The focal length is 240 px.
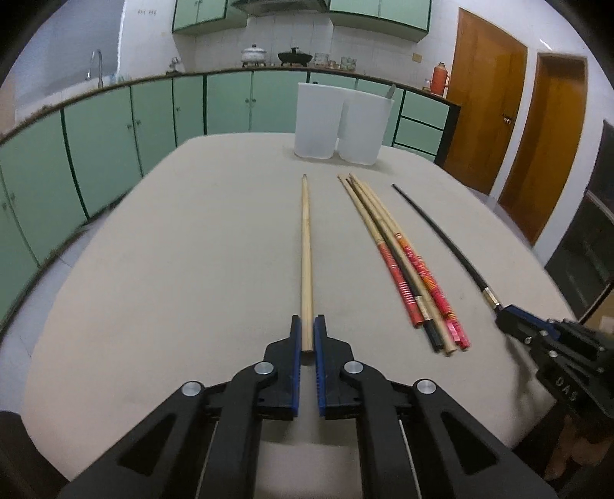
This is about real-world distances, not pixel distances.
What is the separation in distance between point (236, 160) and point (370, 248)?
244 mm

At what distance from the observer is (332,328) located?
0.438 ft

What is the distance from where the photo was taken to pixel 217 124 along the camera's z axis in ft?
5.78

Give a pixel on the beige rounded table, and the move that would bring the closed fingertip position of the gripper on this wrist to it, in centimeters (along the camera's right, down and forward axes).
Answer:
(173,269), offset (-9.8, -2.9, 2.2)

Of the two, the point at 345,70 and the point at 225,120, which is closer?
the point at 345,70

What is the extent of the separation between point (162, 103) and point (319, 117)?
163.2 centimetres

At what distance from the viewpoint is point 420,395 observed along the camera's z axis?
59 millimetres

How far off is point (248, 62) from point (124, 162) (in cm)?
139.9

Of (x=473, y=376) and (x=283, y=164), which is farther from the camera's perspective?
(x=283, y=164)

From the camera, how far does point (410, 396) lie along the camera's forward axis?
0.07 metres

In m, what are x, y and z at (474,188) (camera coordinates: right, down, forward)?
(1.902, -0.828, 2.076)

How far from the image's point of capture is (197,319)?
0.414 feet

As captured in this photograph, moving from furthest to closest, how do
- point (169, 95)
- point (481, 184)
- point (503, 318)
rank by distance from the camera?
point (481, 184), point (169, 95), point (503, 318)

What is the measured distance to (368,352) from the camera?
0.12 metres

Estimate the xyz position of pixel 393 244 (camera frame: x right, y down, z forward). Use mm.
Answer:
(74, -15, 193)

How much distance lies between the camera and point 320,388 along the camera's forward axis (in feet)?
0.23

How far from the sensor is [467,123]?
65.27 inches

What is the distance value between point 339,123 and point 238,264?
282 mm

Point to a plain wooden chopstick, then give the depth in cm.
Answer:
[306,246], 17.8 cm
